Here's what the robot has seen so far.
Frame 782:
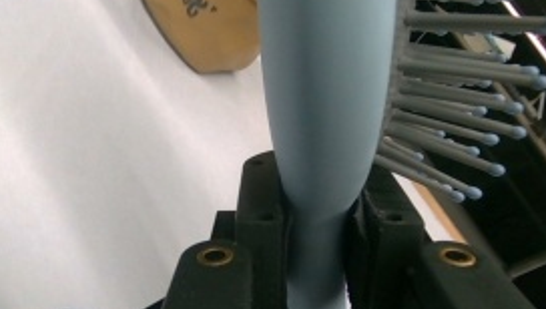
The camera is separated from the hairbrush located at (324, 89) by 3in.
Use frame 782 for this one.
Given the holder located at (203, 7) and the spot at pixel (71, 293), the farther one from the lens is the holder located at (203, 7).
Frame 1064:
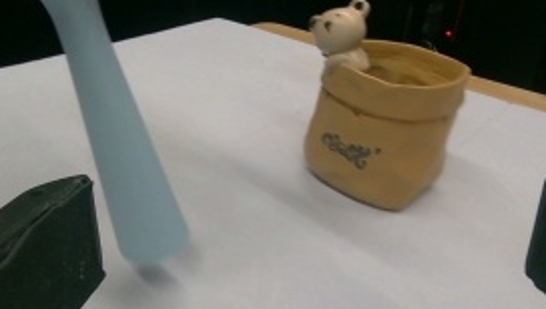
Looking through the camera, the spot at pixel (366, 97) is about 9in away.
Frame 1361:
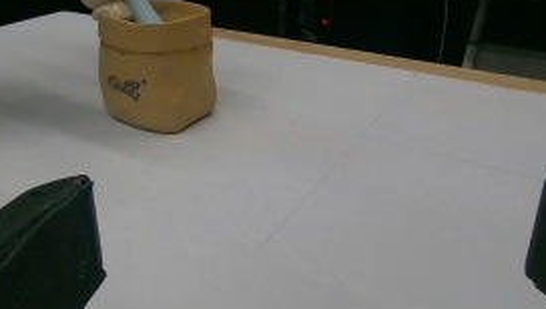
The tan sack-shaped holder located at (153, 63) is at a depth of 11in.
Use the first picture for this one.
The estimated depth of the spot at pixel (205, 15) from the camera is 10in.
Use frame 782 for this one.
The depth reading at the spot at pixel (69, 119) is 7in.
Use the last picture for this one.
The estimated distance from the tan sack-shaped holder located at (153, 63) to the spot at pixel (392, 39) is 62in.
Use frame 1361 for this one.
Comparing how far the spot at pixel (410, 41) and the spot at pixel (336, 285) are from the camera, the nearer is the spot at pixel (336, 285).
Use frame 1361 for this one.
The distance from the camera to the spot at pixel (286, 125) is 13in.
